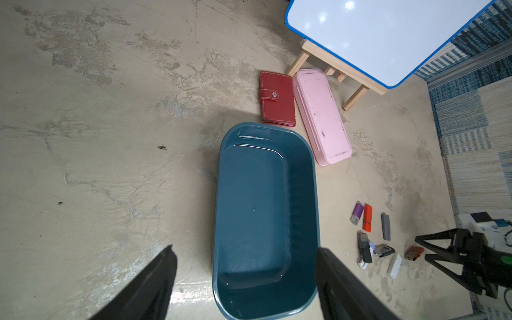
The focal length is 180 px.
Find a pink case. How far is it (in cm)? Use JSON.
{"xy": [331, 147], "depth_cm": 37.5}
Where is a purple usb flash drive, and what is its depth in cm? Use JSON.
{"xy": [358, 210], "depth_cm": 40.5}
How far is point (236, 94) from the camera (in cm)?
34.9
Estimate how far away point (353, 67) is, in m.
0.355
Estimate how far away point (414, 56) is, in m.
0.346
